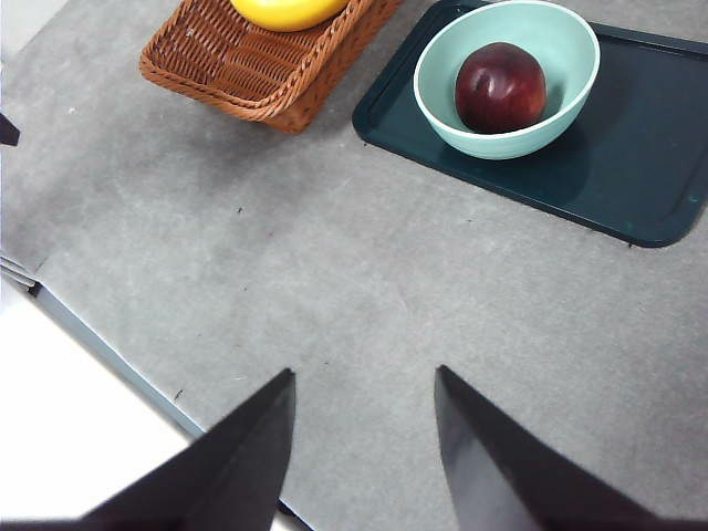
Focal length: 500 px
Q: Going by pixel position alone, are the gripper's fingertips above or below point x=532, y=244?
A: below
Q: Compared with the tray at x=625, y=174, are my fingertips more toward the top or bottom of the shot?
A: bottom
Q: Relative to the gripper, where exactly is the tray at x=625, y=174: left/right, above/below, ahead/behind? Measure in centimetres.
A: right 17.5 / up 0.7 / forward 23.0
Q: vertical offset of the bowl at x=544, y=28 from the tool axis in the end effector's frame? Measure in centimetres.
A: up 10.0
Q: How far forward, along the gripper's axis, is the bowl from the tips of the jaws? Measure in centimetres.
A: 28.7
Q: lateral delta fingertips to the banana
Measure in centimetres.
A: left 8.5
